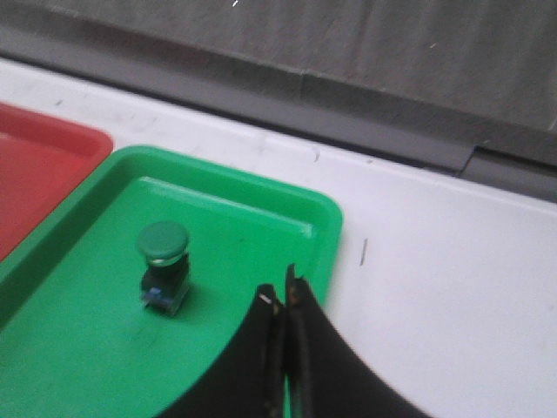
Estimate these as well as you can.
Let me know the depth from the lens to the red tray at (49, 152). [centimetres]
49.3
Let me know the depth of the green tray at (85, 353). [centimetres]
32.8
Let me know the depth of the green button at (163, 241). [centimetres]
32.0
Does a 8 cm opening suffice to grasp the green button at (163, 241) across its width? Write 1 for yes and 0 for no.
1
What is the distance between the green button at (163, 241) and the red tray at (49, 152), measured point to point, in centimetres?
26.0
